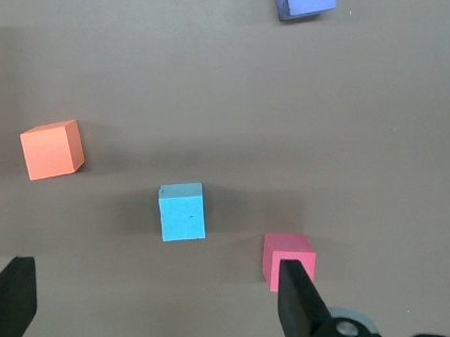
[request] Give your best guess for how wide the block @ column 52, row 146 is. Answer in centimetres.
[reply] Approximately 7 centimetres.
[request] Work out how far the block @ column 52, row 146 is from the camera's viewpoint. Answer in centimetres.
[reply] Looks like 53 centimetres.
